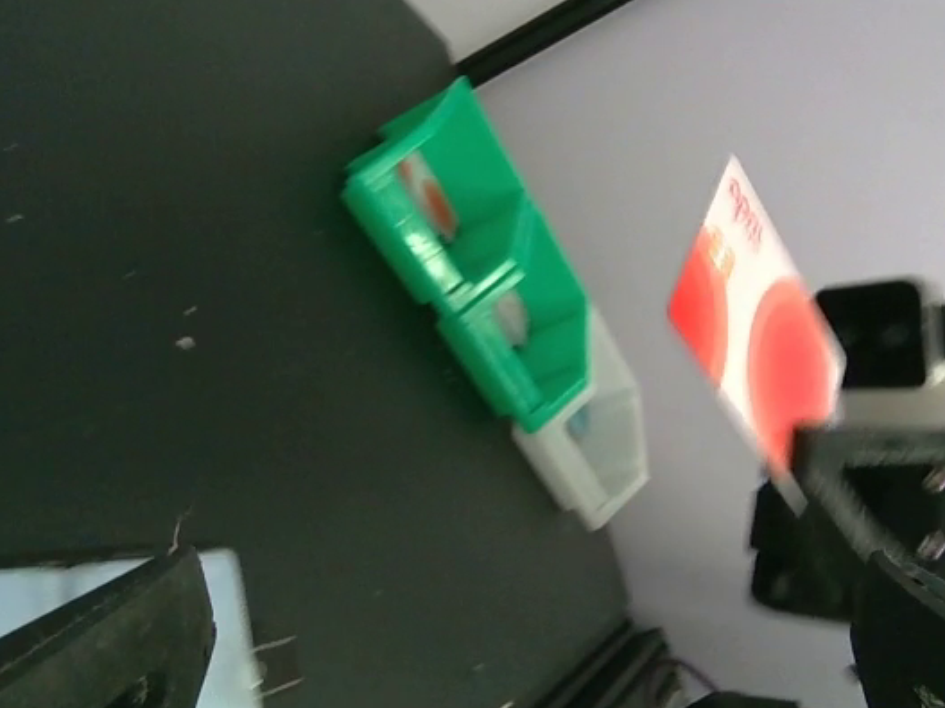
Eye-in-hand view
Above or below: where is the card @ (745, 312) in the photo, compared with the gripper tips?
Above.
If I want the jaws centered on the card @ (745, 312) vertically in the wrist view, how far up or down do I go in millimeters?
7 mm up.
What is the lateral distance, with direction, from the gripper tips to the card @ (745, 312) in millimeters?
50 mm to the right.
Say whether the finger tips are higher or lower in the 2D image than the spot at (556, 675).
Higher.
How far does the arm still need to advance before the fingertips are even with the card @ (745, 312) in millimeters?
86 mm.
